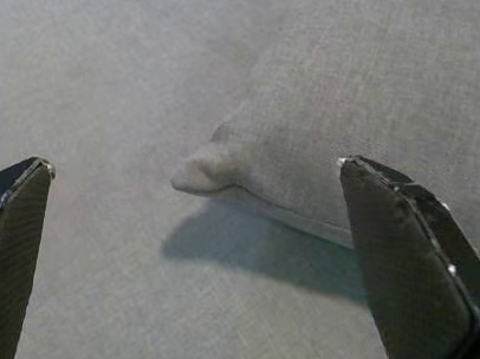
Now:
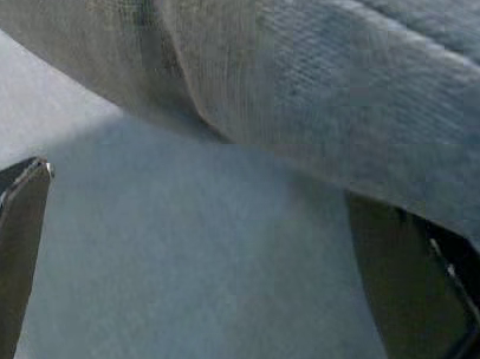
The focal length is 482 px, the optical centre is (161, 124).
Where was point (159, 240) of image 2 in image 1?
hidden
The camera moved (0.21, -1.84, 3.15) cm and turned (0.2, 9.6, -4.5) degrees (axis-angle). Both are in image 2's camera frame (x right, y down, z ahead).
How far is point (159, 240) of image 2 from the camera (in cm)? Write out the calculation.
Match in image 1: hidden, so can't triangulate
Estimated depth ≈ 28.4 cm
